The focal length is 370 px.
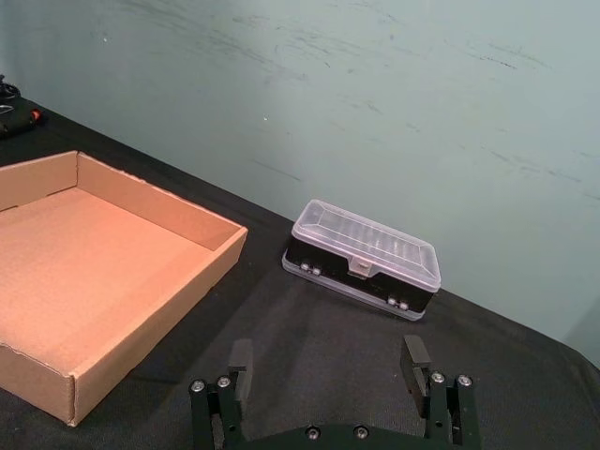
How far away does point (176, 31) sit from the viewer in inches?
28.46

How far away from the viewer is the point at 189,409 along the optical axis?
0.22 meters

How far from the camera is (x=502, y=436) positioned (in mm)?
287

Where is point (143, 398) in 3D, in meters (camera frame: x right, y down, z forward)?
(-0.093, 0.104, 0.220)

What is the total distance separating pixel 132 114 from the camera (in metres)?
0.83

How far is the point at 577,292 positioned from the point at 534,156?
0.862ft

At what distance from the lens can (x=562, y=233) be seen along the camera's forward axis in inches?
24.31

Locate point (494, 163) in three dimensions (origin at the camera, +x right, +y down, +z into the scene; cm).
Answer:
(32.6, -10.4, 61.4)

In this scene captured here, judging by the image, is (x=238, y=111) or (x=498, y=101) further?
(x=238, y=111)

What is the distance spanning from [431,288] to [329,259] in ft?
0.34

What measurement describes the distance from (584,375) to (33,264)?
536mm

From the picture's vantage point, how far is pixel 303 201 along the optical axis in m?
0.76

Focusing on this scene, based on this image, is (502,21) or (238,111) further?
(238,111)

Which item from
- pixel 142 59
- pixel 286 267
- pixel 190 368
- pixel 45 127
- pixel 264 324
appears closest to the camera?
pixel 190 368

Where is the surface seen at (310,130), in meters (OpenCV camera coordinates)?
(0.022, -0.181, 0.702)

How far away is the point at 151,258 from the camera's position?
1.077 feet

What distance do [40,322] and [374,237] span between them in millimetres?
300

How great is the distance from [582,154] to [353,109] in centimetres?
36.7

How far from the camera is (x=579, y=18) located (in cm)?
51.1

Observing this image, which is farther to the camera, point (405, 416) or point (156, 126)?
point (156, 126)

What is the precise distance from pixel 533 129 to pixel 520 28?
0.495 ft

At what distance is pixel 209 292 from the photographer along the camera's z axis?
0.32 metres

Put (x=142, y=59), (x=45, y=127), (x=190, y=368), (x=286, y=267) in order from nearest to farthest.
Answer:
(x=190, y=368)
(x=286, y=267)
(x=45, y=127)
(x=142, y=59)
